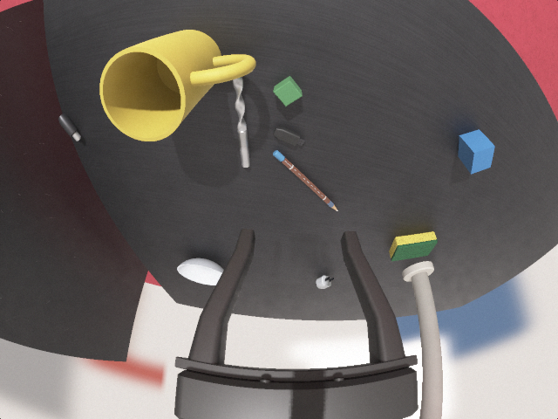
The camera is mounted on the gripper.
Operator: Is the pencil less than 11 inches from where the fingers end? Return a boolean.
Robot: True
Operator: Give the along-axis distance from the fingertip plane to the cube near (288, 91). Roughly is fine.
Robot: 4 inches
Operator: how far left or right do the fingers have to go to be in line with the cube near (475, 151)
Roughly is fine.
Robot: Right by 8 inches
